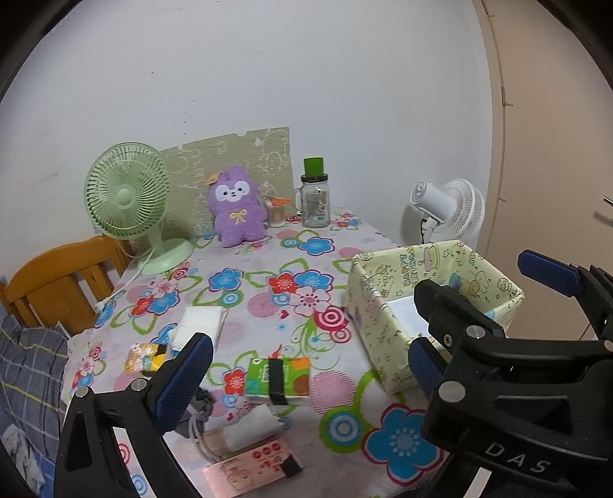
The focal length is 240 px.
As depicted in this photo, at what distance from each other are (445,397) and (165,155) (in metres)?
0.747

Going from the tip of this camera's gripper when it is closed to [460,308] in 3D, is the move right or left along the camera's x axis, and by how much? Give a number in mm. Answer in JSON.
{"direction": "right", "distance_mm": 60}

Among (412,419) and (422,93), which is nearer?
(412,419)

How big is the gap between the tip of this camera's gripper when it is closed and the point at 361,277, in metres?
0.151

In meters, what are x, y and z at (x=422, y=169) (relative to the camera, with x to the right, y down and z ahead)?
(0.464, -0.402, 0.827)

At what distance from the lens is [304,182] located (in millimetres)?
585

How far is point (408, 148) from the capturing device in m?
0.763

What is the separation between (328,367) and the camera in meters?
0.276

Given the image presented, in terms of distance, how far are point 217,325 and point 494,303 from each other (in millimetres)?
406

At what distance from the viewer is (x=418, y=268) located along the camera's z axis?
1.078 ft

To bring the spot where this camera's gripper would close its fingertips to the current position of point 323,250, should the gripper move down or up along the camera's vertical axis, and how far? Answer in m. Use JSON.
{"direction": "up", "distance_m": 0.074}

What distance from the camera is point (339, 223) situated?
2.189ft

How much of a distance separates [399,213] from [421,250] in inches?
25.44

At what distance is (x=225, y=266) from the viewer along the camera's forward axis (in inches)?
19.83

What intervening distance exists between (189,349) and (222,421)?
0.189 meters

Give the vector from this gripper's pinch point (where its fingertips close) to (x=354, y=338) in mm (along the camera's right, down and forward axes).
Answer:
(63, 64, 183)

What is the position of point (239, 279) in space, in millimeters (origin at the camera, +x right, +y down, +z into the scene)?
(-140, 23, 457)

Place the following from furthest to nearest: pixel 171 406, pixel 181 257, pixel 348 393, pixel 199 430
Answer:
1. pixel 181 257
2. pixel 348 393
3. pixel 199 430
4. pixel 171 406

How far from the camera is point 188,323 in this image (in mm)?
317

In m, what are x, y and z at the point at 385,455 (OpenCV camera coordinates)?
(0.077, 0.188, 0.171)

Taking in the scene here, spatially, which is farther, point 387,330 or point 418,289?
point 387,330

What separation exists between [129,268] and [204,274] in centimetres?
28.8

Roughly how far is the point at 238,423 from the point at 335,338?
171 mm

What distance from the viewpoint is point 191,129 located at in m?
0.520

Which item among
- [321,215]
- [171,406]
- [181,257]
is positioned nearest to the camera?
[171,406]

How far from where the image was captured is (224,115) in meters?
0.534

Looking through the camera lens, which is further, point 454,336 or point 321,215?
point 321,215
